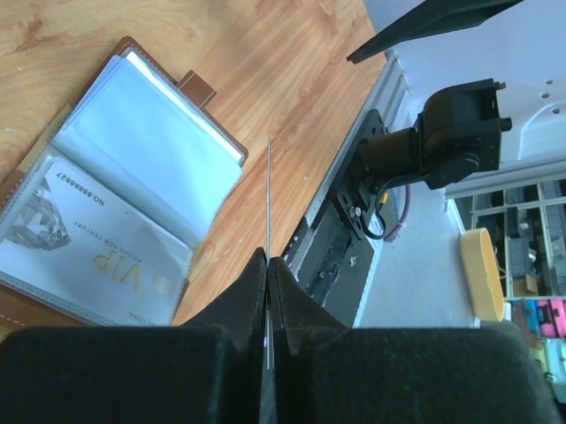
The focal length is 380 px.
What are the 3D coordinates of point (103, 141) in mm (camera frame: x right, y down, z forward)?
(-89, -35, 185)

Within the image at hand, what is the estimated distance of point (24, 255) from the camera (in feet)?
0.485

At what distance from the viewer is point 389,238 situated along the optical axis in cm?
49.0

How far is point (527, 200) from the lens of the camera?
5.059m

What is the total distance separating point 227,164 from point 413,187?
44.4 cm

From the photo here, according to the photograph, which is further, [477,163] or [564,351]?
[564,351]

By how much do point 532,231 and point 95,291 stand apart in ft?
17.653

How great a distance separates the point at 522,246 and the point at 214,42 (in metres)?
5.073

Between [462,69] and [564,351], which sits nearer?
[462,69]

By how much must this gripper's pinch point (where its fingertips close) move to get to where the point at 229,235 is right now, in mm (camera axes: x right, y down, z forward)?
(-32, -4, 114)

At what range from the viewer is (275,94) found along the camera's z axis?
34.0 cm

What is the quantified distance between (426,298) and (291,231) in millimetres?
346

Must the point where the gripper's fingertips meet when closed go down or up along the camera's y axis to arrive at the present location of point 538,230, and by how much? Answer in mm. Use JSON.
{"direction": "down", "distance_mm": 206}

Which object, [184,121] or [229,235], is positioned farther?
[229,235]

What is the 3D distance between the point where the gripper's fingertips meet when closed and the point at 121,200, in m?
0.091

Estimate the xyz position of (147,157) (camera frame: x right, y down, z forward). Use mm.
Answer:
(-73, -29, 203)

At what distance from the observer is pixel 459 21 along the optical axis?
183mm

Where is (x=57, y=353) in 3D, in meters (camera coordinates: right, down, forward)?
(-0.020, 0.012, 0.033)

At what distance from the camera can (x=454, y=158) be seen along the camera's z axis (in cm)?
36.2

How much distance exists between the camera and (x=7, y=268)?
143 mm

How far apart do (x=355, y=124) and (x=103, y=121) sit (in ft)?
1.122

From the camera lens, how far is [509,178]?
0.707m

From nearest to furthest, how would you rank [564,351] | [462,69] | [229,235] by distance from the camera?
[229,235] < [462,69] < [564,351]

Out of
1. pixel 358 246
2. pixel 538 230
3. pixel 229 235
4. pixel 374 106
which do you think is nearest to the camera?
pixel 229 235

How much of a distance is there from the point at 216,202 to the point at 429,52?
0.574 meters

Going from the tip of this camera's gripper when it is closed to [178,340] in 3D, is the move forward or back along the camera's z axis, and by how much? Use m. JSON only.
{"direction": "back", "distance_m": 0.115}

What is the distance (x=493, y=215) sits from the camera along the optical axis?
5103mm
